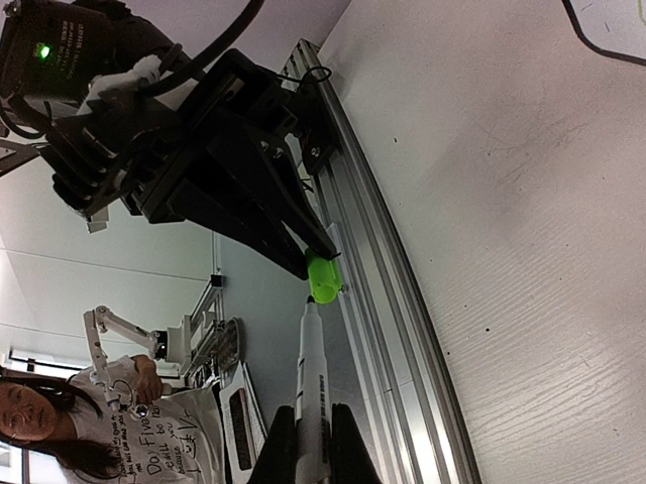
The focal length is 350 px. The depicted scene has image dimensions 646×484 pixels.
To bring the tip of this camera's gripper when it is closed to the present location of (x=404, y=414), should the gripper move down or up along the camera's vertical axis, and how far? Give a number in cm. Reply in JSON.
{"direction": "down", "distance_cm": 10.2}

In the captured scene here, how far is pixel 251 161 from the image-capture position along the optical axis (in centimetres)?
15.3

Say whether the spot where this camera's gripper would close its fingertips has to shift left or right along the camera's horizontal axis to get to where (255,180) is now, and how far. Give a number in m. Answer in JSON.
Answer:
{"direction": "left", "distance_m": 0.029}

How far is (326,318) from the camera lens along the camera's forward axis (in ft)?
1.331

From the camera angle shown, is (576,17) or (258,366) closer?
(576,17)

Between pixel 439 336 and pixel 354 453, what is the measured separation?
23.0cm

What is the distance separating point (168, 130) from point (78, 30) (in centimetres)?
9.6

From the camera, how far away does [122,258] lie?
5.287ft

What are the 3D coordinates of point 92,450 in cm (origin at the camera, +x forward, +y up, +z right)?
(69.4, -56.5, -60.7)

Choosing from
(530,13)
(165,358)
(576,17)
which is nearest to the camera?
(576,17)

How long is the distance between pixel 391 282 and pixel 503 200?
0.434 feet

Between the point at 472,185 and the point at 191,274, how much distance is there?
1.815 metres

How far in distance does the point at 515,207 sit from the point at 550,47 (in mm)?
137

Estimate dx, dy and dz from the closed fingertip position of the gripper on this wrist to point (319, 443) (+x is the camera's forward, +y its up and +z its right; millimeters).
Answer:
(-11, -3, -1)

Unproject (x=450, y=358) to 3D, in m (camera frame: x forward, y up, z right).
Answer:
(0.260, -0.095, 0.111)

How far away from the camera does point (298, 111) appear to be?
1.572 feet

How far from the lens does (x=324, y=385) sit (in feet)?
0.340

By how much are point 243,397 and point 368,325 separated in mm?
367

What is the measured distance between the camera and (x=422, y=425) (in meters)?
0.256

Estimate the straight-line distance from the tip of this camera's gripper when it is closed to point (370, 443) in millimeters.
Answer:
258

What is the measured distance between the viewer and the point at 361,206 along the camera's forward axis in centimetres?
38.4

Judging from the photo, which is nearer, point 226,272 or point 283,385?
point 283,385

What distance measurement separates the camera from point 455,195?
0.283 m

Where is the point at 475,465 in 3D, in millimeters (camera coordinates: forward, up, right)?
(214, -174, 126)

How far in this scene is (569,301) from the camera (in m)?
0.183

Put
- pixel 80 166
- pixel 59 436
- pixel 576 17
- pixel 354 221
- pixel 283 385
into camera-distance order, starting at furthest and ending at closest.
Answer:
1. pixel 59 436
2. pixel 283 385
3. pixel 354 221
4. pixel 576 17
5. pixel 80 166
